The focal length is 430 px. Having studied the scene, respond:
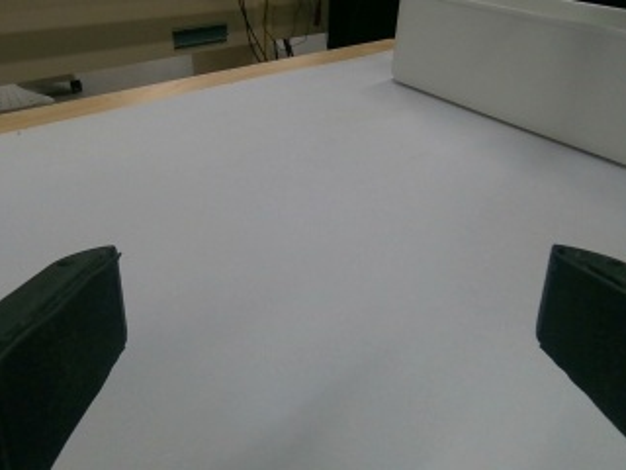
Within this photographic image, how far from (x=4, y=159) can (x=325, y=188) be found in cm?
23.7

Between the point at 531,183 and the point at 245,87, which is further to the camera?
the point at 245,87

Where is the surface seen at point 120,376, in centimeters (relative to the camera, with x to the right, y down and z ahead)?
(-8.0, 5.9, 17.2)

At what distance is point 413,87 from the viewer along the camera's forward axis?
0.47 m

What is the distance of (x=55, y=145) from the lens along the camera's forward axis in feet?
1.05

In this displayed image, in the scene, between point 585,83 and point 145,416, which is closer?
point 145,416

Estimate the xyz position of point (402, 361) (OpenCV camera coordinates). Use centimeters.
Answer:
(3.9, 5.6, 19.2)

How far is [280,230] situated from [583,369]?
7.53 inches

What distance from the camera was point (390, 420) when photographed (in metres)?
0.17

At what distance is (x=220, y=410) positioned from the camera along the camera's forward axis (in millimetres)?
165

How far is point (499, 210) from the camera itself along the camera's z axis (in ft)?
0.96

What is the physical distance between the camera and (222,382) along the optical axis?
6.86 inches

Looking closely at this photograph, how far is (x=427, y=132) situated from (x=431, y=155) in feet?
0.15

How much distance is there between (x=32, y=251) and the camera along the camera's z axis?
8.85 inches

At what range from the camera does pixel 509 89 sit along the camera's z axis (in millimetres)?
389

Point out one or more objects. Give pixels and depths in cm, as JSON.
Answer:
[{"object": "white tub", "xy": [546, 83], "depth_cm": 36.6}]

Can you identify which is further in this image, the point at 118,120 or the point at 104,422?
the point at 118,120

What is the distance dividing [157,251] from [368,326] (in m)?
0.12
